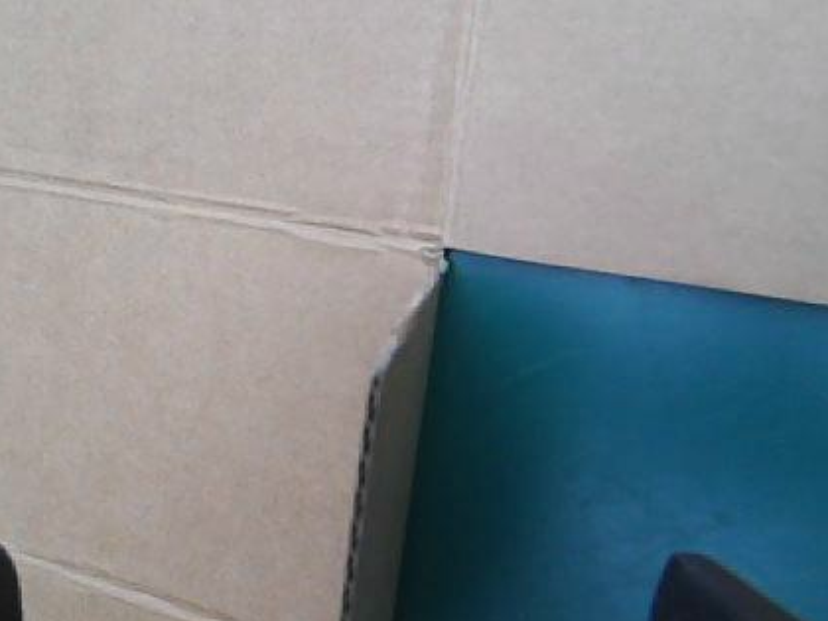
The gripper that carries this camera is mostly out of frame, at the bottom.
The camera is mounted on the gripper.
Q: How far do I need to slide sideways to line up with the teal-green cover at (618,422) in cm? Format: JSON Positive means left.
A: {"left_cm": -5.7}
Q: Project the fingertip-to-teal-green cover vector onto the approach axis: how long is it in cm? Format: JSON
A: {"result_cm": 7.7}
